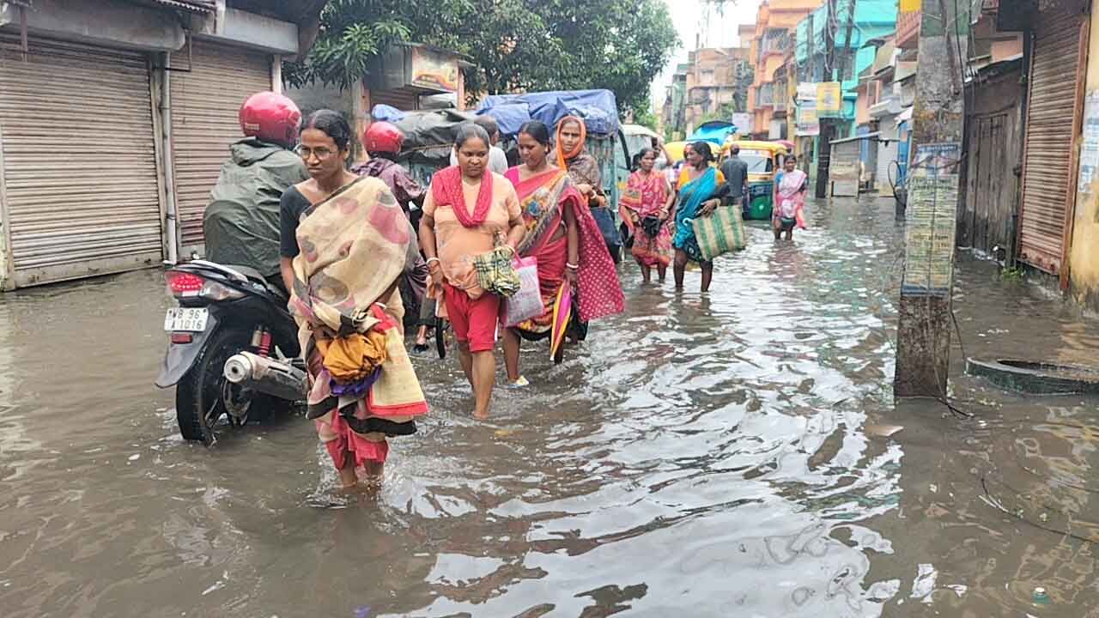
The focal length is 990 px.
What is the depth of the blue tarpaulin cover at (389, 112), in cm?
1042.2
